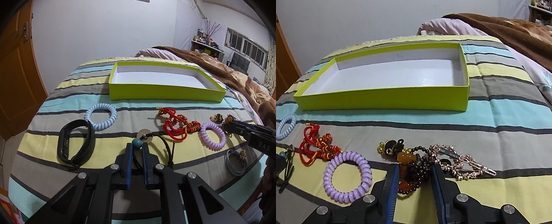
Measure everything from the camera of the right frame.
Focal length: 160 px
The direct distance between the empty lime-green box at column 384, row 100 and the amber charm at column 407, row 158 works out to 8.7 centimetres.
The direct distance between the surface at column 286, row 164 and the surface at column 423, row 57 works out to 28.6 centimetres.
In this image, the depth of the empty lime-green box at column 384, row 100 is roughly 18.3 centimetres.
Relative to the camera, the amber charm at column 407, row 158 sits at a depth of 11.9 centimetres.
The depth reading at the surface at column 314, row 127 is 16.9 centimetres.
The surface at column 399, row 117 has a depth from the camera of 17.9 centimetres.
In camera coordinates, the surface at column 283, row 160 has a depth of 14.6 centimetres.
